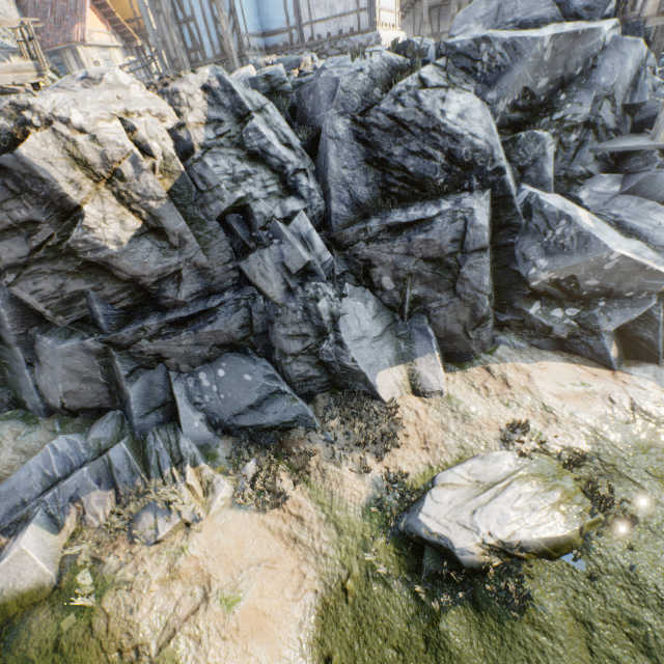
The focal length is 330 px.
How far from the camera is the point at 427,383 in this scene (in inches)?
366

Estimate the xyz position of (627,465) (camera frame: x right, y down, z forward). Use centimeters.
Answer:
(711, 321, 800)

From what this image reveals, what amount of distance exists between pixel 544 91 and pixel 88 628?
16409mm

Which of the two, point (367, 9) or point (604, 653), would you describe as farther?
point (367, 9)

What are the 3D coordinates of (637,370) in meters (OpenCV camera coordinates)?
(9.69, 1.23, 10.53)

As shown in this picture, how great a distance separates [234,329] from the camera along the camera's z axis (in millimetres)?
8578

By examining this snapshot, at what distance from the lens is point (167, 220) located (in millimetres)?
7215

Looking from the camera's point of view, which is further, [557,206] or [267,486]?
[557,206]

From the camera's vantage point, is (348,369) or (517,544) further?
(348,369)

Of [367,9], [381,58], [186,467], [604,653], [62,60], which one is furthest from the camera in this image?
[62,60]

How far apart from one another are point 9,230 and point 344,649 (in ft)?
33.4

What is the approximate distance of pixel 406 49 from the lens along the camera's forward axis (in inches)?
357

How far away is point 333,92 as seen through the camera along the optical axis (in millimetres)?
8336

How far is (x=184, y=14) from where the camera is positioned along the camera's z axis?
13281 millimetres

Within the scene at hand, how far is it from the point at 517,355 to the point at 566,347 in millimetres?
2053

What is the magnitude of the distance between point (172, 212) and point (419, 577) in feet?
29.5

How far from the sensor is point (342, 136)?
336 inches

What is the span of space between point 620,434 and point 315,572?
834 cm

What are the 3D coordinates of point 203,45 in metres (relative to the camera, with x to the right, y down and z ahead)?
(-5.29, -11.85, 13.71)

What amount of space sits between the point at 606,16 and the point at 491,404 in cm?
1233

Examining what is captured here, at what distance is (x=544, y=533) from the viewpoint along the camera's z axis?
256 inches

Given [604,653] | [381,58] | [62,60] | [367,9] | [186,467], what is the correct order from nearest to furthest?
[604,653] → [186,467] → [381,58] → [367,9] → [62,60]

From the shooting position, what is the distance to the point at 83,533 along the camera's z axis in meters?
7.09
